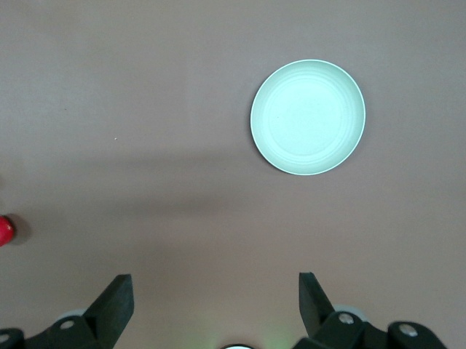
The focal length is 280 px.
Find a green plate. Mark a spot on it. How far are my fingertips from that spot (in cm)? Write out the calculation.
Where the fingertips would meet: pixel (216, 278), depth: about 16.4 cm
Green plate: pixel (308, 113), depth: about 56.8 cm
Ahead = object depth - fingertip depth = 56.8 - 16.4 = 40.4 cm
Right of the fingertips: about 15.9 cm
Down from the fingertips: about -18.6 cm
Total distance = sqrt(ahead^2 + right^2 + down^2) = sqrt(40.4^2 + 15.9^2 + (-18.6)^2) = 47.2 cm
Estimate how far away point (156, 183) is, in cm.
61.7
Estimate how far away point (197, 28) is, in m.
0.546
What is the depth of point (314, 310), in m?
0.118
